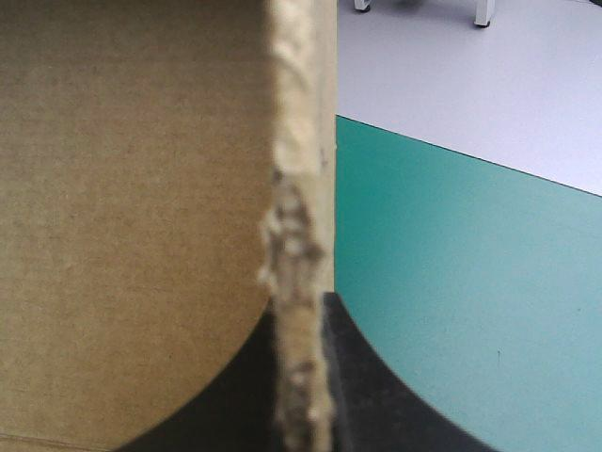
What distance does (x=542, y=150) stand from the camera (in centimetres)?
150.7

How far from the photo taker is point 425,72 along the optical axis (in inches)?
72.58

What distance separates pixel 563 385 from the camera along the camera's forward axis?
40.7cm

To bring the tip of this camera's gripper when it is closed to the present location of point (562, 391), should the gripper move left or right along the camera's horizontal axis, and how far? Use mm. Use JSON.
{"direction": "right", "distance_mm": 226}

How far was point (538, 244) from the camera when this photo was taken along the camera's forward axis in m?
0.490

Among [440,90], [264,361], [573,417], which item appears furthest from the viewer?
[440,90]

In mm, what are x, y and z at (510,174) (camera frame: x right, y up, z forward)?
(247, 35, 549)

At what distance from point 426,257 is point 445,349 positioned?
10.3 cm

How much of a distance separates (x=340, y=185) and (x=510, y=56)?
150.4cm

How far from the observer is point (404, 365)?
44.9cm

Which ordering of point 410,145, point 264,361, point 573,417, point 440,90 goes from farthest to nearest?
point 440,90, point 410,145, point 573,417, point 264,361

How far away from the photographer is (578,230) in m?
0.489

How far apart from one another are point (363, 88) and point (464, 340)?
1531 millimetres

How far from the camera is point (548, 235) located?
1.618ft

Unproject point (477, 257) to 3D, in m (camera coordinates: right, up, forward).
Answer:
(0.189, -0.057, 0.498)

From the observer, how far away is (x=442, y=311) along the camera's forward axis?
18.60 inches

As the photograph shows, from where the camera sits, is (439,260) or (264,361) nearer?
(264,361)

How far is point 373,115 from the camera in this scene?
5.783 feet

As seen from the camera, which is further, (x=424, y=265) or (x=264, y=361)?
(x=424, y=265)

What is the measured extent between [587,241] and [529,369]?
6.01 inches

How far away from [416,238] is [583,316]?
17.4 cm

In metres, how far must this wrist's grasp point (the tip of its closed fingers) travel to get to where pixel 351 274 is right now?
0.403

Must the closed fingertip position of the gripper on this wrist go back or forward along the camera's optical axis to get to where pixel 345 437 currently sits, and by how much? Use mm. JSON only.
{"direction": "back", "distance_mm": 60}

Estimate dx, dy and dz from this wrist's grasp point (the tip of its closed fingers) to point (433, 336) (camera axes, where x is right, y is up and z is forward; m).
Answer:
(0.129, -0.098, 0.337)

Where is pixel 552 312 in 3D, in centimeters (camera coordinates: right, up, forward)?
(24.0, -10.3, 44.7)

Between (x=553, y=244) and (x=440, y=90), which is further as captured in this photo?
(x=440, y=90)

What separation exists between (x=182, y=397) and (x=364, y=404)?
11.9cm
